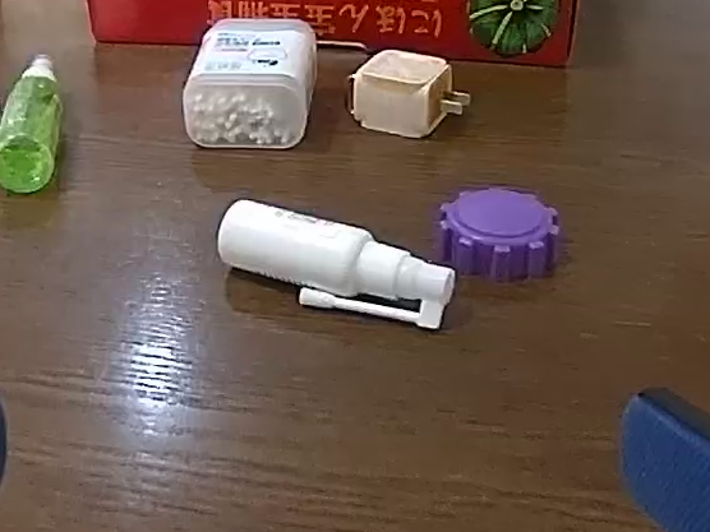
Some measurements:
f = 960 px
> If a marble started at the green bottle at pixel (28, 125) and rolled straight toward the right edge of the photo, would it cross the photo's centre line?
yes
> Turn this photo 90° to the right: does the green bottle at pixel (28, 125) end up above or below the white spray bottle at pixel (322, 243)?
above
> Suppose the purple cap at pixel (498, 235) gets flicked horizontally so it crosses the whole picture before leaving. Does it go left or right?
left
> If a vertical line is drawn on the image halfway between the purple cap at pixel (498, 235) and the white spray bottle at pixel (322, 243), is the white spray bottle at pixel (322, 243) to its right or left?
left
